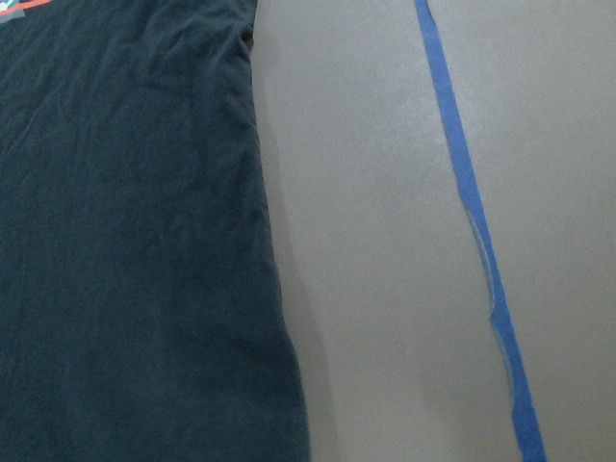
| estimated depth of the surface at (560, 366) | 192 millimeters. |
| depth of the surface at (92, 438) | 227 millimeters. |
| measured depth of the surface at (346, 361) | 213 millimeters. |
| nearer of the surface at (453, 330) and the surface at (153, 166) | The surface at (453, 330). |
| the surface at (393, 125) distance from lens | 256 millimeters. |
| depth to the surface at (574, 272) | 204 millimeters. |
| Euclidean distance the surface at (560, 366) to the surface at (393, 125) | 148 millimeters. |
